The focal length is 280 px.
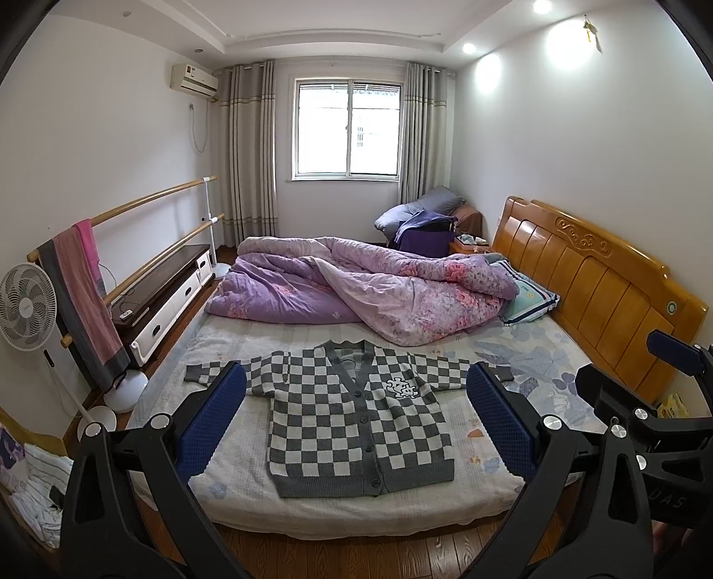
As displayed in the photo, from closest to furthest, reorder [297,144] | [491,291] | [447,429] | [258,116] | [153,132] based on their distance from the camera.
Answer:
[447,429] < [491,291] < [153,132] < [258,116] < [297,144]

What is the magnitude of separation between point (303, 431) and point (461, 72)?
3.926m

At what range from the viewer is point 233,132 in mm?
2848

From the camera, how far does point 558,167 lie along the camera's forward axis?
4.403 feet

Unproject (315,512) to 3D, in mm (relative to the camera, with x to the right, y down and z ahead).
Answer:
(-104, 583, 532)

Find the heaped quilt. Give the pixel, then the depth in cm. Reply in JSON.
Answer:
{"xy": [366, 290], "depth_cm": 132.9}

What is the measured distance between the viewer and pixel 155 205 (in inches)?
79.03

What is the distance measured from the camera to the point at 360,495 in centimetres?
58.0

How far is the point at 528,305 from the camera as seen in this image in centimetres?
132.1

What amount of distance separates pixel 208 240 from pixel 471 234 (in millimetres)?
2880

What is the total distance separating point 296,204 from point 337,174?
67.6 centimetres

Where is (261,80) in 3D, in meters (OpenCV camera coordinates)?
(-1.200, -2.638, 2.556)

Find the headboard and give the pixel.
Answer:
[594, 285]

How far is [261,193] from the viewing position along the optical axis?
10.768 ft

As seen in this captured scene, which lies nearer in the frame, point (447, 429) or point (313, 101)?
point (447, 429)

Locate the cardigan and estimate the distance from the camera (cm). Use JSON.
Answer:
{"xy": [357, 420], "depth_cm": 81.3}

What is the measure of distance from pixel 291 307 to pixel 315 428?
2.141 feet

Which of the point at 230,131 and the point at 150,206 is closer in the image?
the point at 150,206

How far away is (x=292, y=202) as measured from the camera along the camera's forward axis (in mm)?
3426

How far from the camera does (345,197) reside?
3.428 meters
